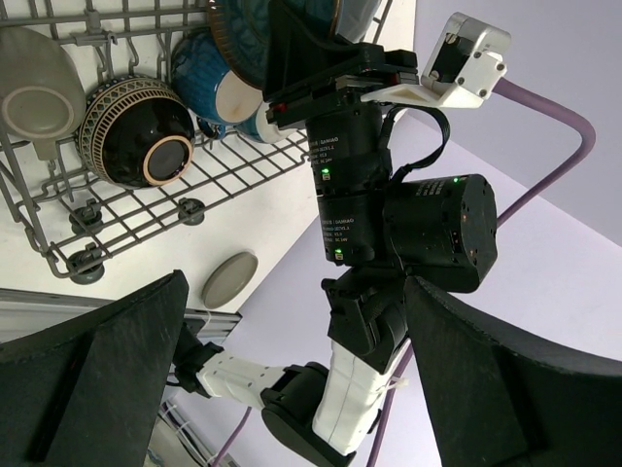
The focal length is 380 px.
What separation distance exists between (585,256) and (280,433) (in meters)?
0.799

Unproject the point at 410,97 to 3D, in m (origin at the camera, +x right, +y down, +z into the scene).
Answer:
(0.060, -0.082, 0.225)

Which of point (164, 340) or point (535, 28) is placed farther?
point (535, 28)

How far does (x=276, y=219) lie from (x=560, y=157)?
1.897 ft

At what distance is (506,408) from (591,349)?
3.230 feet

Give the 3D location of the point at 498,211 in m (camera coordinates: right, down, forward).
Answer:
(0.461, -0.059, 0.926)

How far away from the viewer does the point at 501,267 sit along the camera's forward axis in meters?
0.898

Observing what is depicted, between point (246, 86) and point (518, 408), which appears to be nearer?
point (518, 408)

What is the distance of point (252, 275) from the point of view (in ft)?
2.785

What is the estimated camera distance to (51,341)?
8.0 centimetres

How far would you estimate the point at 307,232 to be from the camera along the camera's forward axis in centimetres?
101.5

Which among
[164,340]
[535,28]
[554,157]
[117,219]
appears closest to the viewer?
[164,340]

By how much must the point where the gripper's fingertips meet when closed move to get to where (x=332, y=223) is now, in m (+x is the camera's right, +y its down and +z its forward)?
(0.022, -0.027, 0.123)

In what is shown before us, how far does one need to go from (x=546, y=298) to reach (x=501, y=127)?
40.1 cm

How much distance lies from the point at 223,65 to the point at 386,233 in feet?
0.721

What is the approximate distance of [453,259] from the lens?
0.226 m

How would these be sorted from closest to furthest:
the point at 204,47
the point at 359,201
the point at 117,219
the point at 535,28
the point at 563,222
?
the point at 359,201 < the point at 204,47 < the point at 117,219 < the point at 535,28 < the point at 563,222

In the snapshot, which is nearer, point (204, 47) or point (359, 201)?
point (359, 201)

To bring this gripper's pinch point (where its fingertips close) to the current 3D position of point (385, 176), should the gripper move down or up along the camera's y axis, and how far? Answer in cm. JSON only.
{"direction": "up", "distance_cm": 5.9}

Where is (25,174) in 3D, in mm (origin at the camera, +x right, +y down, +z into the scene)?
(-251, -54, 333)

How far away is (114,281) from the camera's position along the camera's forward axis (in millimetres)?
522

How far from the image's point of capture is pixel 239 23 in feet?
1.071

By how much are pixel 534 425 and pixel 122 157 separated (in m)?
0.349

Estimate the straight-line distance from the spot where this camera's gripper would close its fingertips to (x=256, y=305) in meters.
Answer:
0.886

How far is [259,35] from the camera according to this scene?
1.067ft

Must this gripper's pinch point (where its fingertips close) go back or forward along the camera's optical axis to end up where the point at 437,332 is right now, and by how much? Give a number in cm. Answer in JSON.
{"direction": "back", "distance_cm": 4.0}

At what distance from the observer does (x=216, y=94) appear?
0.349 m
